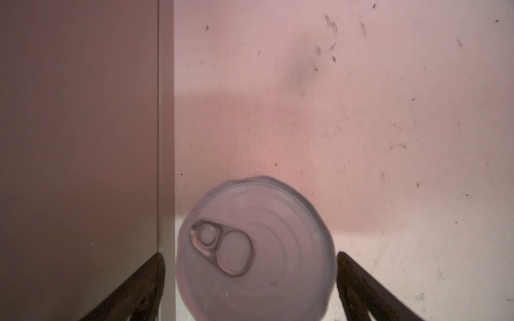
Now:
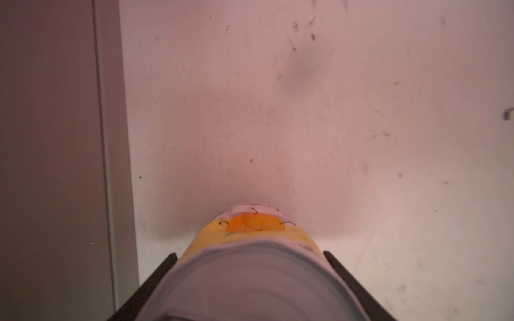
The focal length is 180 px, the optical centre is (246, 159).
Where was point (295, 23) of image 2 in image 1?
[318, 48]
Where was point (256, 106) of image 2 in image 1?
[282, 117]
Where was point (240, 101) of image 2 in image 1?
[268, 113]
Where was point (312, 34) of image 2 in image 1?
[333, 57]
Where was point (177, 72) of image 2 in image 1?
[216, 89]
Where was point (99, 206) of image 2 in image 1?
[152, 194]
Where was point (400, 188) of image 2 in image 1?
[418, 198]
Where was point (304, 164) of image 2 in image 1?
[324, 170]
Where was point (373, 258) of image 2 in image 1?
[390, 263]
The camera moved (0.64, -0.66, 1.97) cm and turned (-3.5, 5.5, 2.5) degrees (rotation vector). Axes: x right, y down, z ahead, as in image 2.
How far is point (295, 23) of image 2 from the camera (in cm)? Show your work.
Same point in image 1: (318, 48)
Lens distortion: small, but non-square pixels can throw off triangulation
Depth ≈ 13.3 cm
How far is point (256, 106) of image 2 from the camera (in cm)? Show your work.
Same point in image 1: (282, 117)
Lens distortion: small
With the camera's turn undone = (282, 117) rotated by (3.5, -5.5, -2.5) degrees = (263, 105)
Disparity in x = 263 − 256 = 7 px, too small to triangulate
Depth ≈ 13.1 cm
